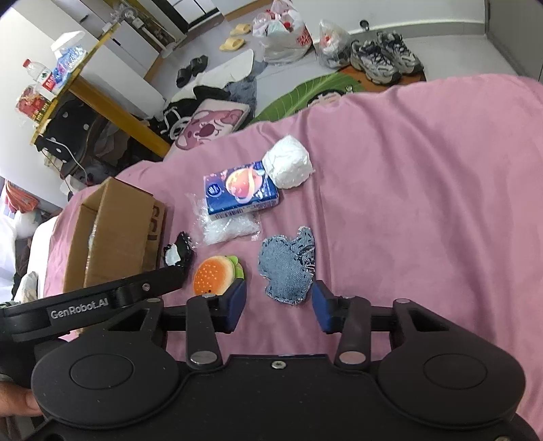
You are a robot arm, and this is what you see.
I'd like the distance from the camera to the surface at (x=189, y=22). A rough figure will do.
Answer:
approximately 204 centimeters
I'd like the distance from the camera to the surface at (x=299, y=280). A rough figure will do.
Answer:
approximately 21 centimeters
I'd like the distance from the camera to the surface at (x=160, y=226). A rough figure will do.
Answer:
approximately 32 centimeters
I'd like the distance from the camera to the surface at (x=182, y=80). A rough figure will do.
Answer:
approximately 146 centimeters
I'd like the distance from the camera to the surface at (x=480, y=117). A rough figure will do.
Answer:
approximately 17 centimeters
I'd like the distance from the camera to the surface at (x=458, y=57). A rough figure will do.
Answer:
approximately 67 centimeters
